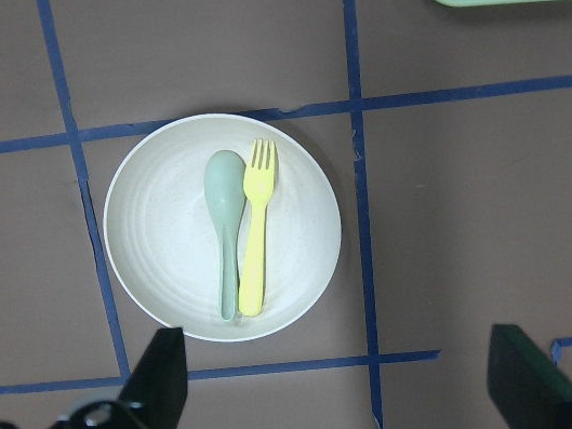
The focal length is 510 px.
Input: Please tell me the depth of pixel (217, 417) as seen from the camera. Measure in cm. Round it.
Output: 50 centimeters from the camera.
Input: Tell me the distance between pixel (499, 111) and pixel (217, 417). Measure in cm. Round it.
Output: I get 39 centimeters.
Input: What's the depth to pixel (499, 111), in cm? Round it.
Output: I'd say 41 centimeters.
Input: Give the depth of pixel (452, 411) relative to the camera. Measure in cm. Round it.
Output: Close to 49 centimeters.
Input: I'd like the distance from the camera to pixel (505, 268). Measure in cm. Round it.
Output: Approximately 45 centimeters.
